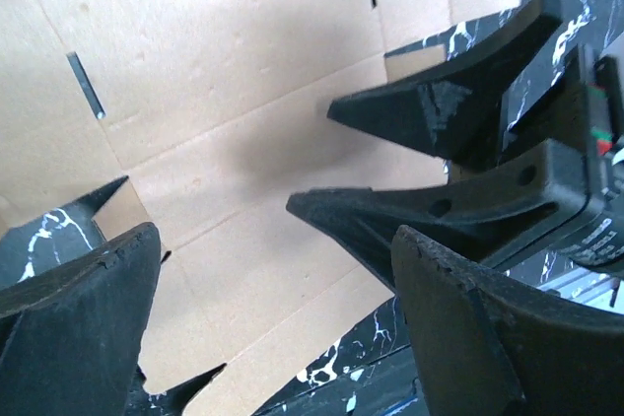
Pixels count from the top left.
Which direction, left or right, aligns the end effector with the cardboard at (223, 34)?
Pretty sure it's left.
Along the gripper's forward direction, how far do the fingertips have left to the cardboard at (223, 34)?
Something like 0.117 m.
